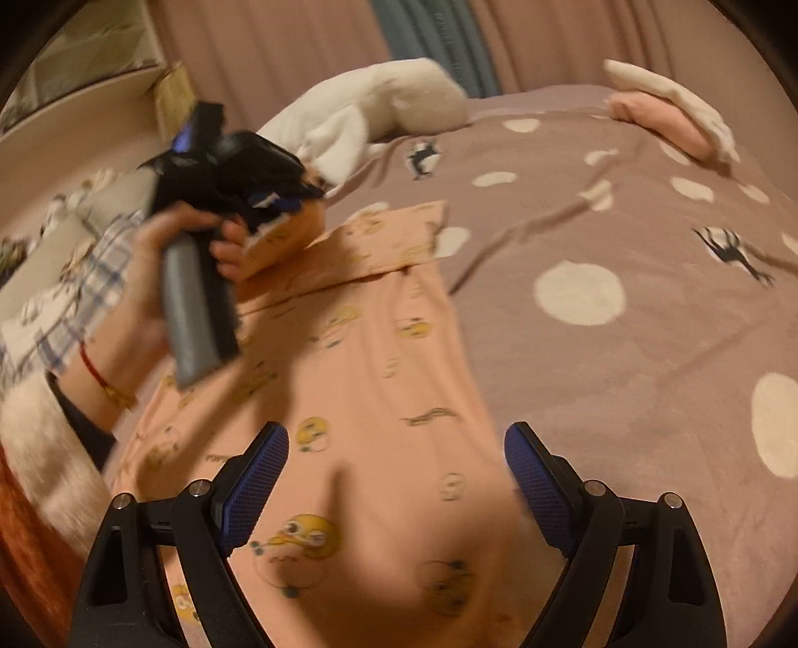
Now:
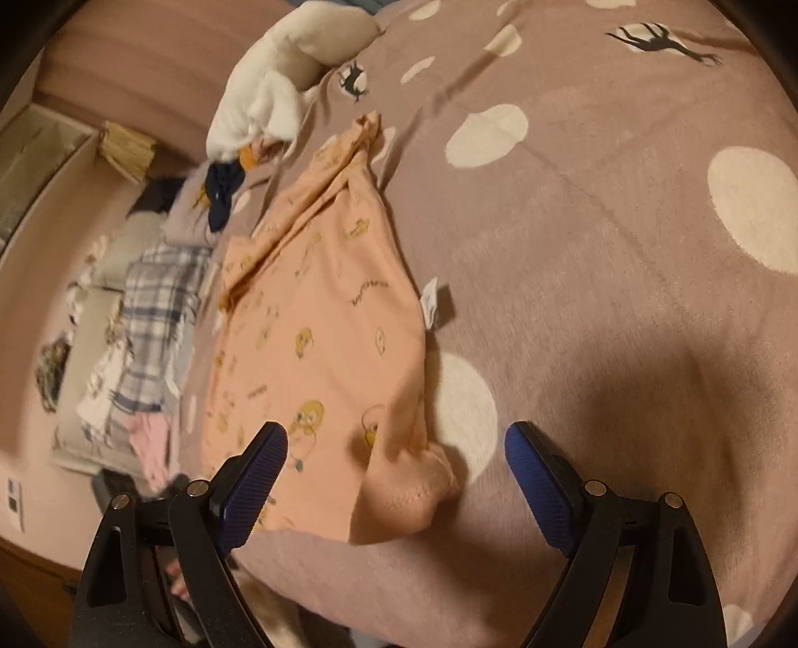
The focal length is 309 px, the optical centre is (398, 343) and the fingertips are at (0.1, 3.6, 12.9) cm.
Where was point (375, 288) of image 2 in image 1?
[446, 419]
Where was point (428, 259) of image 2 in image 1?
[513, 406]
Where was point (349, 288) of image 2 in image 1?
[403, 401]
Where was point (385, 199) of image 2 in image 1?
[455, 308]
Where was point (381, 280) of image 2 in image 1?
[452, 409]
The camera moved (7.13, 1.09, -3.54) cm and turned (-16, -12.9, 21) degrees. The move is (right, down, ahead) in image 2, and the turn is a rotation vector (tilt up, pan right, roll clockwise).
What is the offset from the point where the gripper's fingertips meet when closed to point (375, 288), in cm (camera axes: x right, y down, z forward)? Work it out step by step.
In image 1: (446, 419)
Lens distortion: small
Without the rotation = (446, 419) rotated by (16, 12.9, -21) degrees = (528, 299)
Parallax in x = 528 - 375 = 153 px
Pixels from centre = 528 - 398 = 130 px
Depth = (focal length × move right - pixels from centre × move ahead) / parallax = (309 × 7.13 - 130 × (-3.54)) / 153 = (2203.17 - (-460.2)) / 153 = 2663.37 / 153 = 17.4 cm
Right of the camera = (x - centre x) × depth / focal length = (375 - 398) × 17.4 / 309 = -1.3 cm
Down from the camera = (y - centre y) × depth / focal length = (288 - 343) × 17.4 / 309 = -3.1 cm
Offset = (right, down, depth) - fingertips = (-1.3, -3.1, 17.4) - (0.1, 3.6, 12.9) = (-1.4, -6.7, 4.5) cm
If I closed now, would that point be between the fingertips? no
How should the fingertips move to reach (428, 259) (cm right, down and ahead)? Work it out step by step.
In image 1: (513, 406)
Lens distortion: small
Without the rotation = (513, 406) rotated by (16, 12.9, -21) degrees = (601, 258)
Parallax in x = 601 - 428 = 173 px
Pixels from centre = 601 - 398 = 203 px
Depth = (focal length × move right - pixels from centre × move ahead) / parallax = (309 × 7.13 - 203 × (-3.54)) / 173 = (2203.17 - (-718.62)) / 173 = 2921.79 / 173 = 16.9 cm
Right of the camera = (x - centre x) × depth / focal length = (428 - 398) × 16.9 / 309 = 1.6 cm
Down from the camera = (y - centre y) × depth / focal length = (259 - 343) × 16.9 / 309 = -4.6 cm
Offset = (right, down, depth) - fingertips = (1.6, -4.6, 16.9) - (0.1, 3.6, 12.9) = (1.5, -8.2, 4.0) cm
If I closed now, would that point be between the fingertips? no
